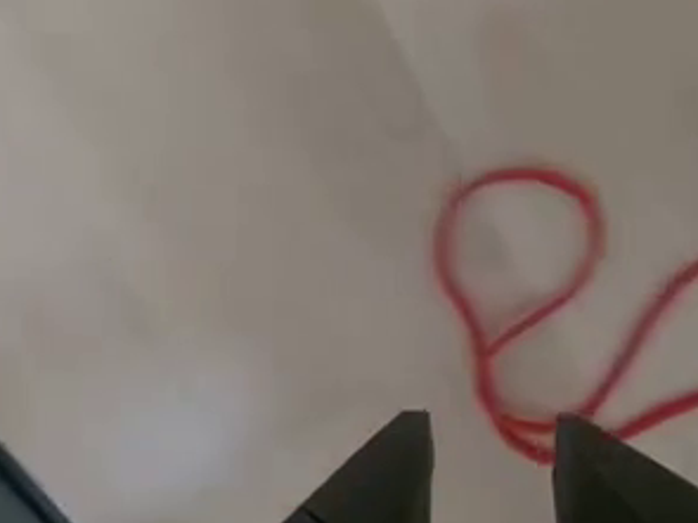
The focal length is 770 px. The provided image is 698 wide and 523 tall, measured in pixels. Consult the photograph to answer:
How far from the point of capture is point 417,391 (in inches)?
7.34

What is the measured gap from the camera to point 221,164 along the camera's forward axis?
179 mm

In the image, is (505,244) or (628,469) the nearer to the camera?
(628,469)

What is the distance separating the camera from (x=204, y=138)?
0.584 feet

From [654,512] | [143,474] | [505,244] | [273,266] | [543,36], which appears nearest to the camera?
[654,512]

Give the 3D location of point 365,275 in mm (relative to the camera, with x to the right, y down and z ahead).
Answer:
(4, 3, 178)

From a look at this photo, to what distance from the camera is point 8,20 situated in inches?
7.23

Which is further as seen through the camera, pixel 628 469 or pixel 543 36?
pixel 543 36

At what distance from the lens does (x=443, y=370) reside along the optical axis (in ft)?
0.593

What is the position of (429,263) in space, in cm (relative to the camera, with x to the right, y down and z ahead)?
(1.8, 0.1, 17.0)

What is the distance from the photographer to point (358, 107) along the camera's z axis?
16.1 centimetres

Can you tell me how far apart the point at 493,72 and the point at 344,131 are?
1.34 inches

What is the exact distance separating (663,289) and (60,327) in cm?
16.1

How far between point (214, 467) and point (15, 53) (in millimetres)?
119

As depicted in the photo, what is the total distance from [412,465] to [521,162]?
85mm

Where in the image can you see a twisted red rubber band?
[637,332]

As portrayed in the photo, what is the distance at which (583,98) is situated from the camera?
0.469 ft

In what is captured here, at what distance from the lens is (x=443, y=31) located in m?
0.148
